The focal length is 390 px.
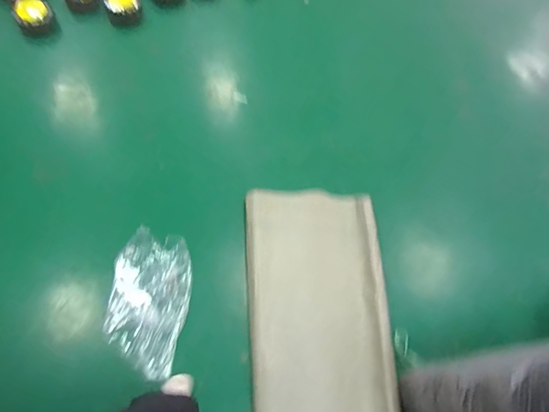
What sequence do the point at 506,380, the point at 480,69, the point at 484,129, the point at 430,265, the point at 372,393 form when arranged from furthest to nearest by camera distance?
the point at 480,69, the point at 484,129, the point at 430,265, the point at 372,393, the point at 506,380

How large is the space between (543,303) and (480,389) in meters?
0.888

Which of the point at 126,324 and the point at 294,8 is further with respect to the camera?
the point at 294,8

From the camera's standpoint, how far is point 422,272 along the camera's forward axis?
6.149 feet

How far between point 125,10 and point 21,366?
1.986 meters

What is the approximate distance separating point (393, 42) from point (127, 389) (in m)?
2.346

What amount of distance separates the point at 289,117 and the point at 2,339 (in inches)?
69.45

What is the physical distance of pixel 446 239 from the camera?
6.420ft

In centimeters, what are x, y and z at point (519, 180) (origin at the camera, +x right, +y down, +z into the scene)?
(122.4, -11.9, 206.3)

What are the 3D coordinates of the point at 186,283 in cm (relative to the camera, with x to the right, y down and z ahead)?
(-36.1, 31.6, 155.7)

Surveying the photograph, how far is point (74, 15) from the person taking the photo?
2.319 m

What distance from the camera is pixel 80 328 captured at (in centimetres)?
148.4

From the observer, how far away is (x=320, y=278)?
4.997 ft

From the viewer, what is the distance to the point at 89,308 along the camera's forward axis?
152.0 cm

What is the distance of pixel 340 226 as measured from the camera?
167.3cm

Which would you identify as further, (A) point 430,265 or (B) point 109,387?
(A) point 430,265

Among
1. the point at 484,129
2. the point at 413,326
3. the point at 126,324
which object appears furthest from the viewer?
the point at 484,129

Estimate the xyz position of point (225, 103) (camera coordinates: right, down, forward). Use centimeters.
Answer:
(-27.1, -55.4, 218.2)

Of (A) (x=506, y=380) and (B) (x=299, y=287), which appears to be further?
(B) (x=299, y=287)

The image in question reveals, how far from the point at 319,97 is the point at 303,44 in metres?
0.374

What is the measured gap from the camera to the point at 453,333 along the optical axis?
1.642 meters

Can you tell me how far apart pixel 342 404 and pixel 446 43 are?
2.262 m

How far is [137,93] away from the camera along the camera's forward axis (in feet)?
7.107
